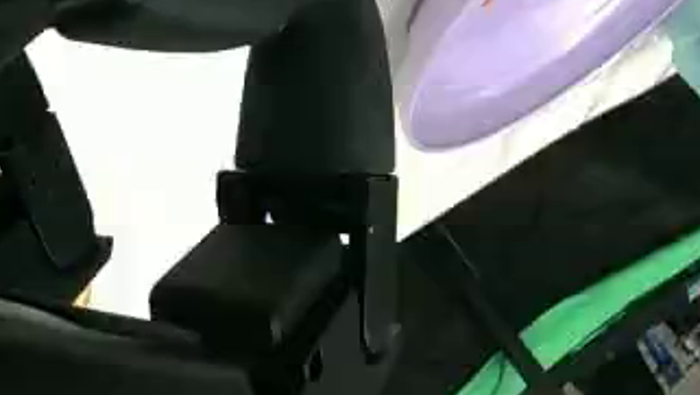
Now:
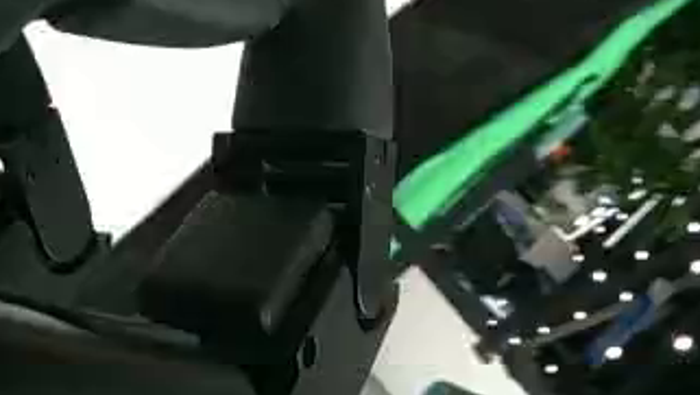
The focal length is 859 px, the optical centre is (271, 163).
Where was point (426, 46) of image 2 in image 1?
[570, 180]
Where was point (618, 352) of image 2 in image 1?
out of view
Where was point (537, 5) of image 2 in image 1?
[695, 144]
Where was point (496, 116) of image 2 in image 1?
[643, 259]
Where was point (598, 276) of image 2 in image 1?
out of view
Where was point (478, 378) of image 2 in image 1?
out of view
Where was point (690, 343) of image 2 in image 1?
out of view
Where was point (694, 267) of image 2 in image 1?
out of view
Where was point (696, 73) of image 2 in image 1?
out of view
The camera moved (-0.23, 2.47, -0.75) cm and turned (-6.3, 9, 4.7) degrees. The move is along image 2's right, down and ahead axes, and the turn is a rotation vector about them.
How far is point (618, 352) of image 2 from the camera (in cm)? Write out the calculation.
Match in image 1: out of view, so can't triangulate
Depth by eye: about 478.8 cm
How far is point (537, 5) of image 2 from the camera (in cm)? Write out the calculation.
Match in image 1: (695, 144)
Lens distortion: small
Without the rotation = (695, 144) rotated by (6.3, -9, -4.7) degrees = (535, 25)
Shift in y = 25 - 5 = 20 px
Pixels from centre = 25 - 163 = -138 px
Depth = (focal length * move down - pixels from centre * move ahead) / shift = (859 * 2.47 - (-138) * (-0.75)) / 20 = (2121.73 - 103.5) / 20 = 2018.23 / 20 = 100.9 cm
